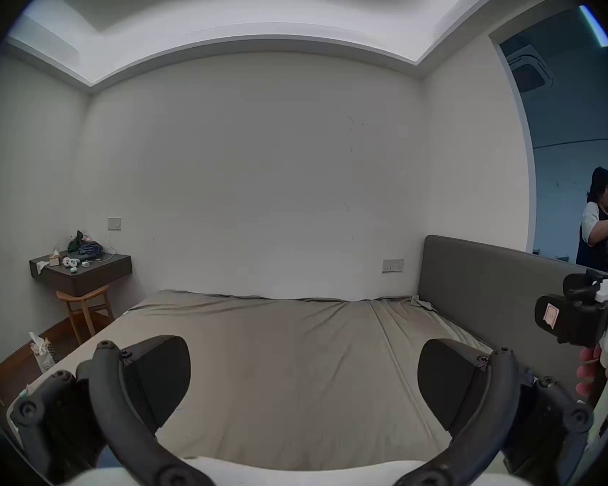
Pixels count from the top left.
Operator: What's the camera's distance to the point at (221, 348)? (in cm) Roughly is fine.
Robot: 78 centimetres
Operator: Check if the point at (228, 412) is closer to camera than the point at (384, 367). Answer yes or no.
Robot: yes
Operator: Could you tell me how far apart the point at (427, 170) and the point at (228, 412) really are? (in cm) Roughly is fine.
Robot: 182 centimetres
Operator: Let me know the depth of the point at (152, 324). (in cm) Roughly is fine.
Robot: 84 centimetres
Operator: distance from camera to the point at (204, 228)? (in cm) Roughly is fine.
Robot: 126 centimetres
